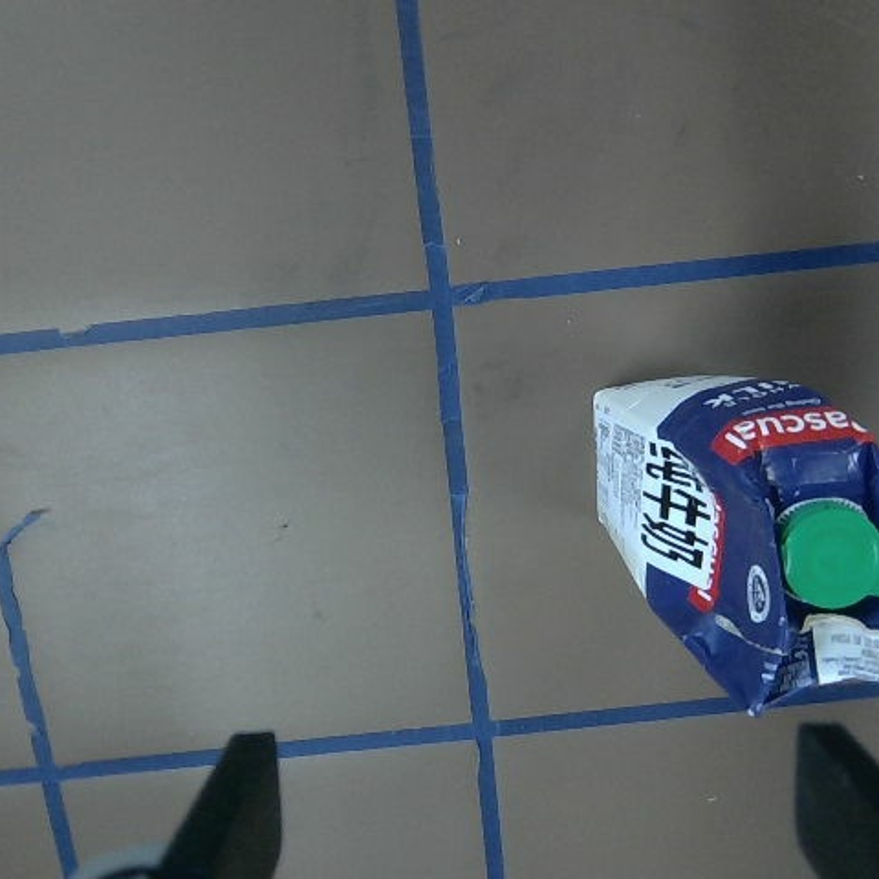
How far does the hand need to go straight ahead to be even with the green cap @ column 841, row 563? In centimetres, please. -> Something like 9.6 cm.
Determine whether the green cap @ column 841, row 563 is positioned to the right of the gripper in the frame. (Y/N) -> Y
